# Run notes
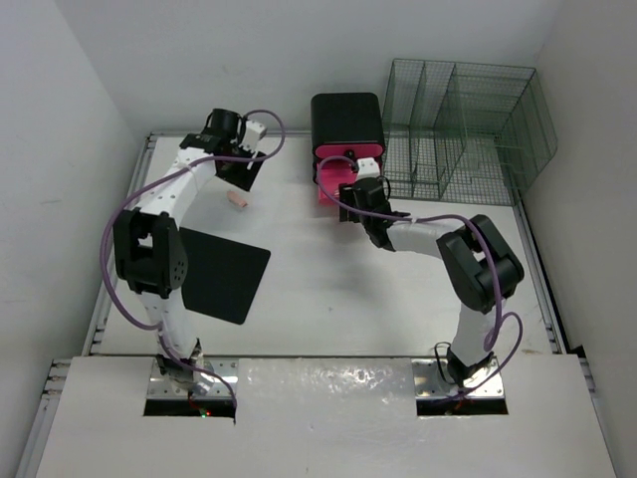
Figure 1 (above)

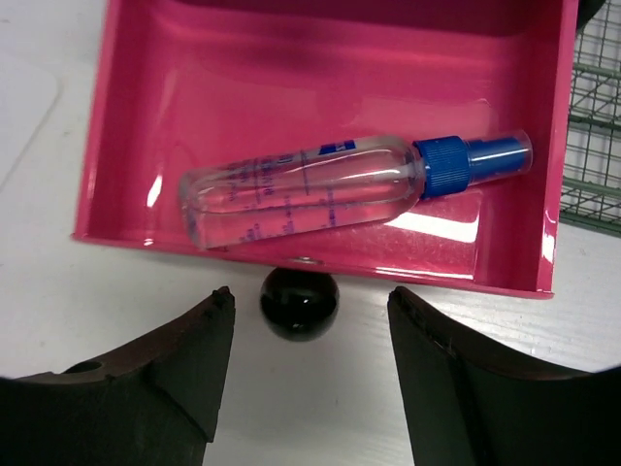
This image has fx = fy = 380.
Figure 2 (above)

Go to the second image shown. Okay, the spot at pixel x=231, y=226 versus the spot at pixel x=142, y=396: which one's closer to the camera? spot at pixel x=142, y=396
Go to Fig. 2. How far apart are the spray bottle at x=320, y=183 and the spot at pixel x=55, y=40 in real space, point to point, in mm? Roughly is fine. 242
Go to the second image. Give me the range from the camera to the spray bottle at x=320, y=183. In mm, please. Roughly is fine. 145
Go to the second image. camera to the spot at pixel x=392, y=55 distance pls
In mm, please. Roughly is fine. 164
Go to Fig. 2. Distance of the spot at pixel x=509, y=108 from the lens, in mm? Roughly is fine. 153
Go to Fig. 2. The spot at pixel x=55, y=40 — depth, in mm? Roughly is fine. 258
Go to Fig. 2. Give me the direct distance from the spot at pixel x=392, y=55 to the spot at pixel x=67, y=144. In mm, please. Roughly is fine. 209
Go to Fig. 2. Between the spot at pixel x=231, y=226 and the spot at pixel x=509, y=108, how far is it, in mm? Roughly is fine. 121
